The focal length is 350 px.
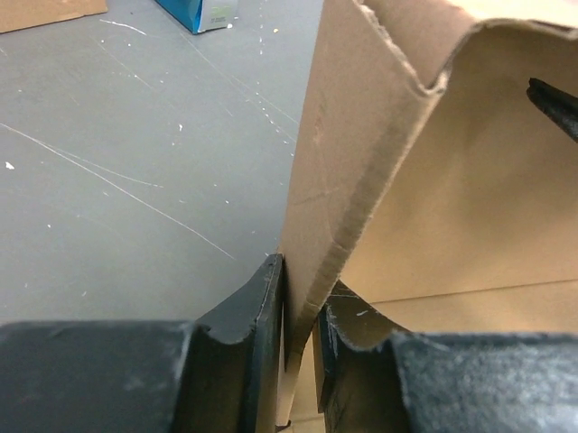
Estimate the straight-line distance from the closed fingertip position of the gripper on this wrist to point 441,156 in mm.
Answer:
77

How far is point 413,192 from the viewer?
0.162 metres

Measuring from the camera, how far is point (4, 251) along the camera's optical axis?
0.625 ft

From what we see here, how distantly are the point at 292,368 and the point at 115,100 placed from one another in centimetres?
25.0

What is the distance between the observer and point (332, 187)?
0.258ft

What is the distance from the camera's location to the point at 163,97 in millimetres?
288

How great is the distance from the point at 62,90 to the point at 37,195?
96mm

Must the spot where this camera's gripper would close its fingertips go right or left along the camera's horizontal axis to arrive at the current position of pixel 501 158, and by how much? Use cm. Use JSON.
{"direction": "right", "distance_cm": 9.0}

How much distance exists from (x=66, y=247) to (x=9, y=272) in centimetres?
2.8

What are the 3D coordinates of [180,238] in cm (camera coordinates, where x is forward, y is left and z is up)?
(22.5, 7.2, -1.4)

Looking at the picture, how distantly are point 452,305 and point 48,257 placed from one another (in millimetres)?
244

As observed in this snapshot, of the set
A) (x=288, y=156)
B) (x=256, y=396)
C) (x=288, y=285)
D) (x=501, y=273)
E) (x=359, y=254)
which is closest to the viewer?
(x=256, y=396)

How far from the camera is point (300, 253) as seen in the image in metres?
0.103

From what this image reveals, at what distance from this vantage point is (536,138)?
0.148 meters

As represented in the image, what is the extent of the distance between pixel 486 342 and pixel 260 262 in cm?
20.5

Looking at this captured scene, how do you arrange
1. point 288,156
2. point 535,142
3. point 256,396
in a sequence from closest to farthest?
point 256,396, point 535,142, point 288,156

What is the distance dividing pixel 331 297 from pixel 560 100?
0.093 m

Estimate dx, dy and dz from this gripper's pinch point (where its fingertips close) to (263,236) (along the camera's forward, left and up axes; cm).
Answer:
(9.5, 2.2, 0.6)

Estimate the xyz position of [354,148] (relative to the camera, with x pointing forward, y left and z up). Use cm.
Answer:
(6.7, -1.2, 1.3)

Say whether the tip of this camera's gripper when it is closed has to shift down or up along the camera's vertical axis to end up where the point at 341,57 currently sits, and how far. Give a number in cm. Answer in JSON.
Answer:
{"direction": "up", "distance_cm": 5.5}

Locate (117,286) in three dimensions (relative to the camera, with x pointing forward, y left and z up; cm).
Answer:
(19.8, 10.0, -3.9)

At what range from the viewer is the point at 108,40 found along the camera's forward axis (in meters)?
0.306

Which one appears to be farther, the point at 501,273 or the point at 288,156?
the point at 288,156

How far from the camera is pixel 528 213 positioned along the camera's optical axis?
18.2 centimetres

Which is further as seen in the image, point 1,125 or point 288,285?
point 1,125

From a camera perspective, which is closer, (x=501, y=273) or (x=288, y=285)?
(x=288, y=285)

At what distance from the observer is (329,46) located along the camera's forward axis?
0.293 feet
